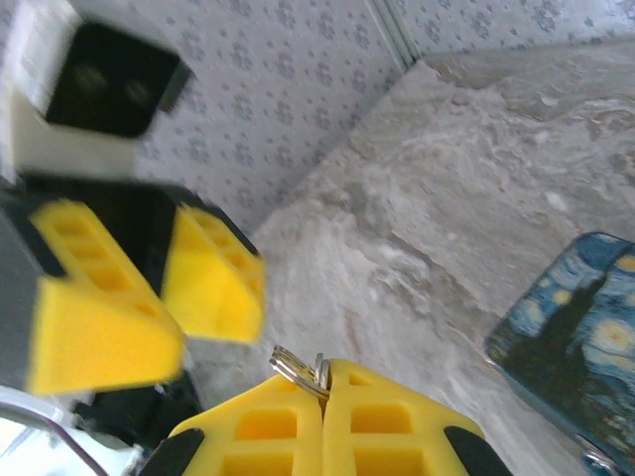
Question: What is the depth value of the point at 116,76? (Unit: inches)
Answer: Estimated at 5.3 in.

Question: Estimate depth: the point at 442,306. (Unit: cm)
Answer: Close to 41.0 cm.

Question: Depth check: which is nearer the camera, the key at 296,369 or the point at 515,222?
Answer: It looks like the key at 296,369 is nearer.

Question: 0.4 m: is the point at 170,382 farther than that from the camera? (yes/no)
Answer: Yes.

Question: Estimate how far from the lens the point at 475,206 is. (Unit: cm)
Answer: Its depth is about 46.8 cm.

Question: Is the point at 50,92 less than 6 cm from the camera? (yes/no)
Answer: No.

